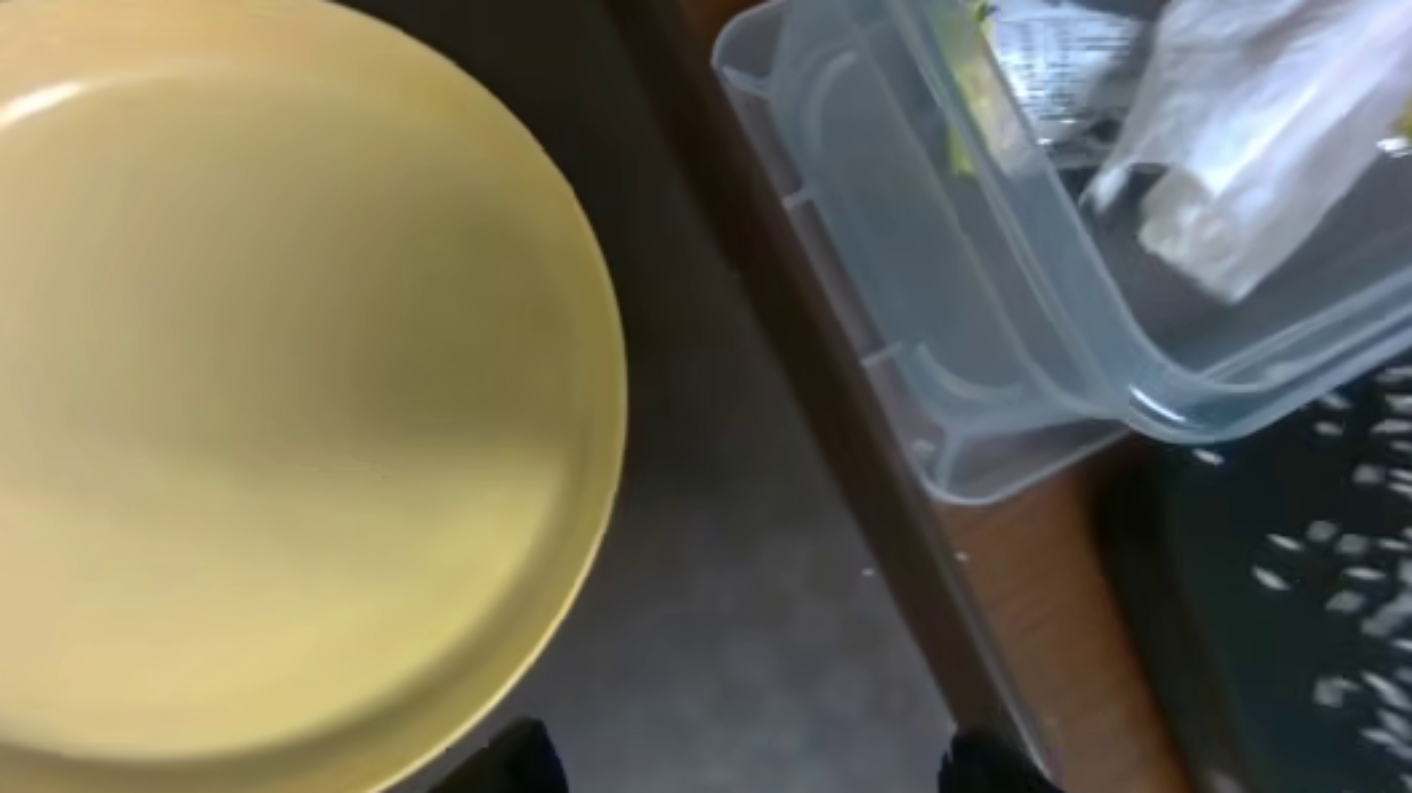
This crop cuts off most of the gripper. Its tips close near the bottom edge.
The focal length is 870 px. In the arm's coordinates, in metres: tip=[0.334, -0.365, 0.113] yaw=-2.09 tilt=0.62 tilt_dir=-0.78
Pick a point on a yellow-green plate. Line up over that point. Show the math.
Yellow-green plate: at (212, 407)
Where the gripper would land: (658, 668)
Gap right in the picture ≈ -0.104 m
Gap up in the picture ≈ 0.059 m
Picture right, in the arm's axes = (cos(yaw), sin(yaw)) = (cos(-2.09), sin(-2.09)) = (-0.496, -0.868)
Picture up, in the arm's axes = (-sin(yaw), cos(yaw)) = (0.868, -0.496)
Move = gap right × picture right + gap up × picture up = -0.104 × (-0.496, -0.868) + 0.059 × (0.868, -0.496) = (0.103, 0.061) m
New position = tip + move = (0.334, -0.365) + (0.103, 0.061) = (0.437, -0.304) m
Length of the move = √(0.103² + 0.061²) = 0.120 m
Lined up to begin with (within 0.02 m)? 0.120 ≥ 0.02, so no
